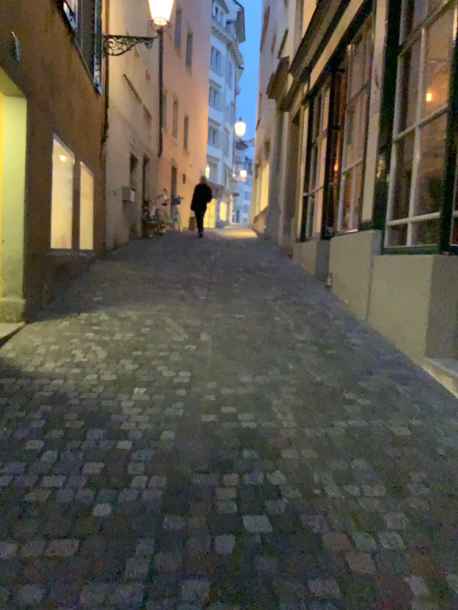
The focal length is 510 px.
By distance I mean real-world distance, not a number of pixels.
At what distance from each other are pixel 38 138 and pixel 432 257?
3603mm

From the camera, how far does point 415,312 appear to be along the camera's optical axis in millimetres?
3645

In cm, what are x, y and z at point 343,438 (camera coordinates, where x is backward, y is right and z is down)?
(-247, 56, 68)

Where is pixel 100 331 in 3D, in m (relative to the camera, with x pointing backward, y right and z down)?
(-4.25, -1.07, 0.28)

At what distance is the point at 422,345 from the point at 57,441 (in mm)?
2456

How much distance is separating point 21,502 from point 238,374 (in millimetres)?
1693

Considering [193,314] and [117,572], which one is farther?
[193,314]

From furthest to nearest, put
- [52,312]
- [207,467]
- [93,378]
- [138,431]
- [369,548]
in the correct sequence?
[52,312], [93,378], [138,431], [207,467], [369,548]

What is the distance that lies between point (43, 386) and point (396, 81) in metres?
3.82

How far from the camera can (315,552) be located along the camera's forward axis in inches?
66.9

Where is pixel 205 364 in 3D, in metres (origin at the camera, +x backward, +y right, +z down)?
(-3.54, -0.16, 0.46)

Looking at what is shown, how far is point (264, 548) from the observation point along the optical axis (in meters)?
1.71

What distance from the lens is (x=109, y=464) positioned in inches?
86.3

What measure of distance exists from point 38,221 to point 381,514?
4.07 metres

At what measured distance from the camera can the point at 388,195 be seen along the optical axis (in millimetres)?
4590

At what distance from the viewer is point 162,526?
180 cm

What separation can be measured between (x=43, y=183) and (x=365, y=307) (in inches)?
129

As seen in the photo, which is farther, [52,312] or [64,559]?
[52,312]

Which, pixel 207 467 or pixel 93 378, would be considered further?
pixel 93 378

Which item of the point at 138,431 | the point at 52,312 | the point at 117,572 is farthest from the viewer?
the point at 52,312

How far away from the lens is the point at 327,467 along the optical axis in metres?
2.22

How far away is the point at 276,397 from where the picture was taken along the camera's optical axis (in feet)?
9.78

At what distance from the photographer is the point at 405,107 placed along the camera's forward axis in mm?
4402
